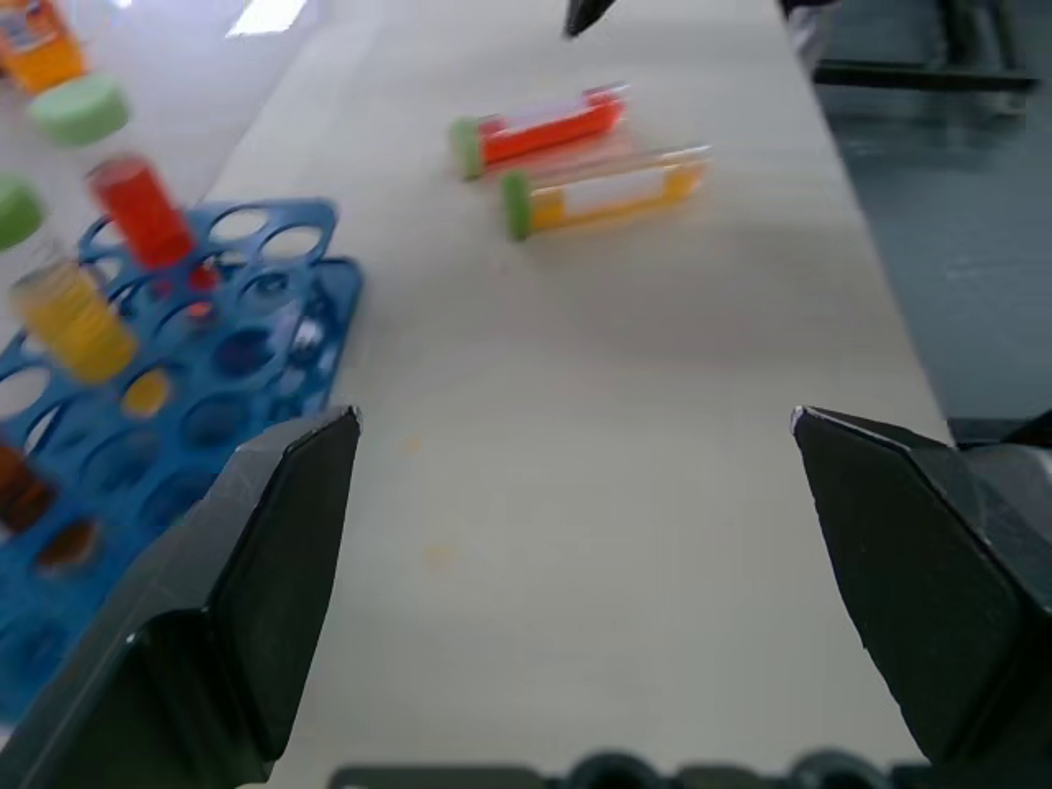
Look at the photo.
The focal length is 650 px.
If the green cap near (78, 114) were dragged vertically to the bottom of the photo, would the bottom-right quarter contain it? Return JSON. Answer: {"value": "no"}
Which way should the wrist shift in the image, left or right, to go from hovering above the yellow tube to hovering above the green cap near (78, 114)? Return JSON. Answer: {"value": "left"}
